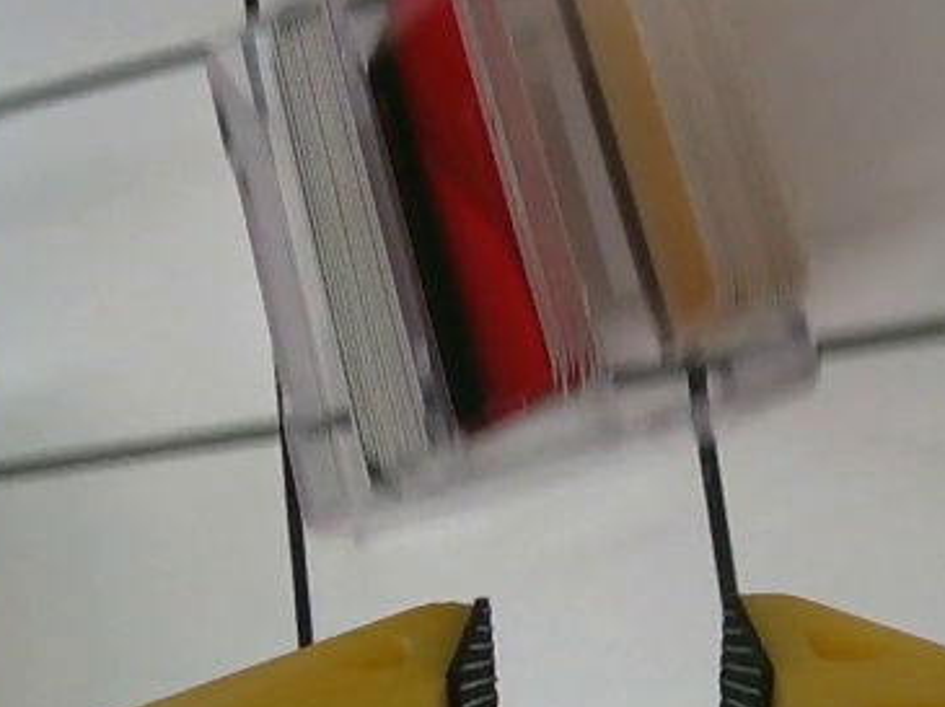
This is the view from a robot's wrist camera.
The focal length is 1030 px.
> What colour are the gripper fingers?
Yellow with black tips
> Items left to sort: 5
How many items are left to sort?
5 items
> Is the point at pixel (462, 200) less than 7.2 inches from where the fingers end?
yes
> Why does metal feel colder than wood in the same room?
Metal conducts heat away from your skin faster than wood does.
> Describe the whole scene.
A pale, translucent holder packed with thin upright items, including a red one and a tan one, sits on a white surface marked with dark lines. Two yellow gripper fingers with black ridged tips reach in from the bottom edge. The picture is tilted and somewhat blurred.
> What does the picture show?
It shows a blurry view of a gripper's fingers near a clear holder filled with thin, book-like items on a white surface with dark lines.
